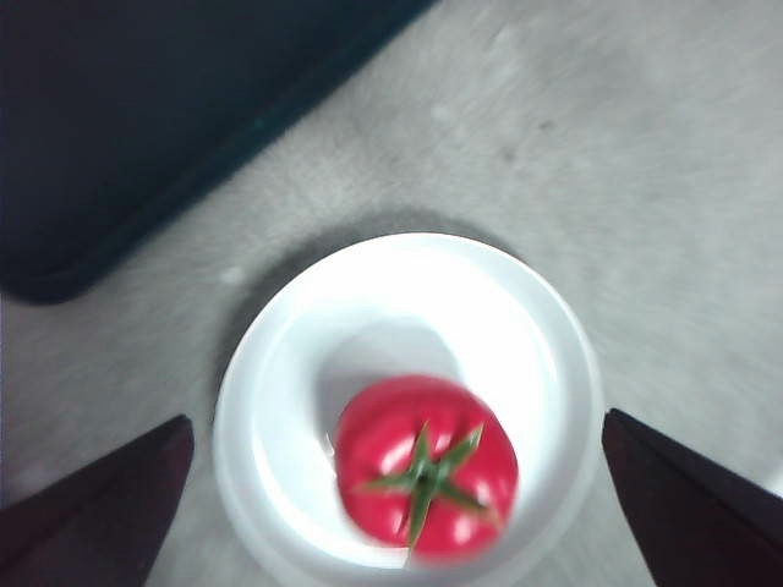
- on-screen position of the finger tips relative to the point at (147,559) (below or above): Above.
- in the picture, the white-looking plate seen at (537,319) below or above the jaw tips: Above.
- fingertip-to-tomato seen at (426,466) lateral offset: 0.9cm to the right.
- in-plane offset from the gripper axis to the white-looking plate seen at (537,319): 6.8cm to the right, 3.9cm down.
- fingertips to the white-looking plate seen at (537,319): 17.2cm.
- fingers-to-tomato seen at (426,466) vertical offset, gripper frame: 7.2cm down.
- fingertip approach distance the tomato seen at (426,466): 8.0cm.
